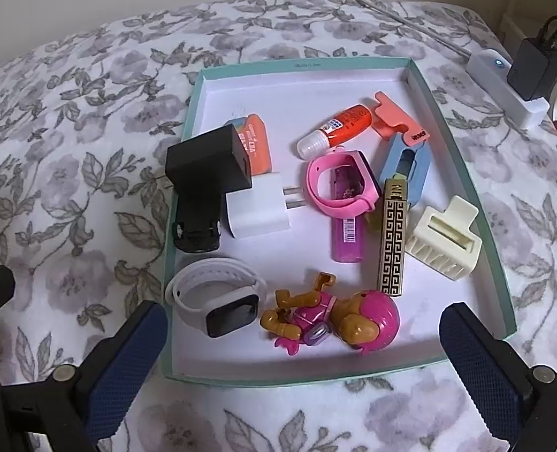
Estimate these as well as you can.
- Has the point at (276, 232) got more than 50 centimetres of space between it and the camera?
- No
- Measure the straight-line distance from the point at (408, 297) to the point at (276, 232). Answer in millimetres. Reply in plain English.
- The 3D distance between the point at (408, 297) and the point at (276, 232) comes to 109 millimetres.
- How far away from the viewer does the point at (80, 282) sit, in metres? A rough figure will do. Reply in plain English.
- The point at (80, 282) sits 0.25 metres from the camera.
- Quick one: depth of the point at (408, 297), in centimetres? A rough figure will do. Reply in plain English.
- The point at (408, 297) sits 22 centimetres from the camera.
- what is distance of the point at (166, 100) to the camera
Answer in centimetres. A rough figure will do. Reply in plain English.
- Looking through the camera, the point at (166, 100) is about 34 centimetres away.
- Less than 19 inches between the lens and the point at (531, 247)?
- Yes
